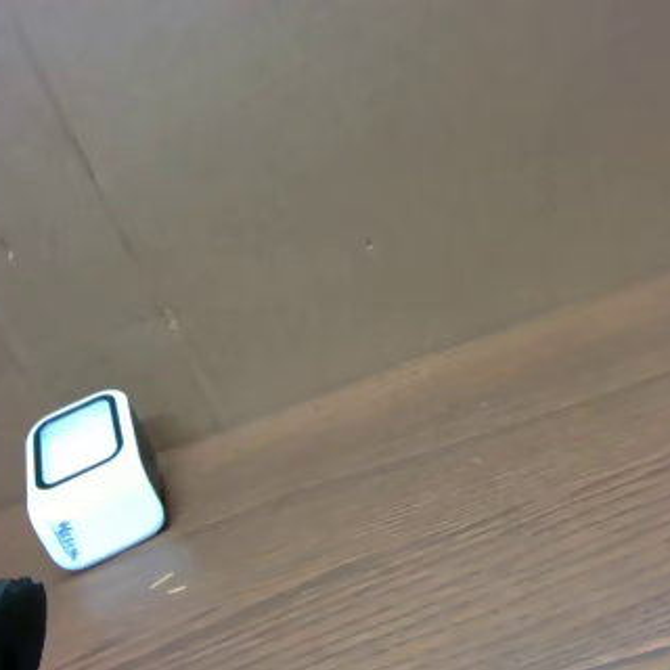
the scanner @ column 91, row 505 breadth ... 93mm
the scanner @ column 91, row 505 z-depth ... 510mm
